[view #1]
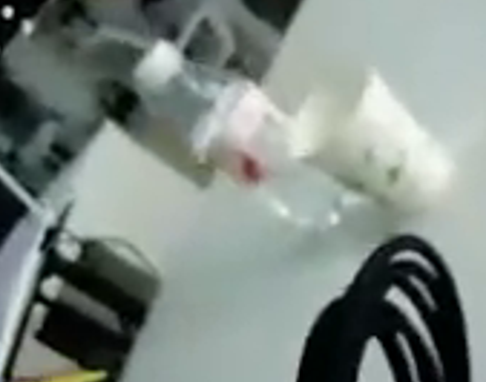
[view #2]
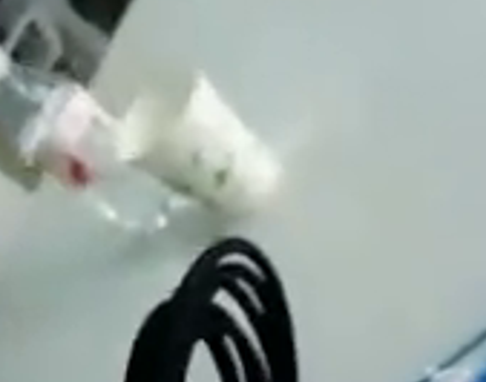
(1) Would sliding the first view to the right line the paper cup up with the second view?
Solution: no
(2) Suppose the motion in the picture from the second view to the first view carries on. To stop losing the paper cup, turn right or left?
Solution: right
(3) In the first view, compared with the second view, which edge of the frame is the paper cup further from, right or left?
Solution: left
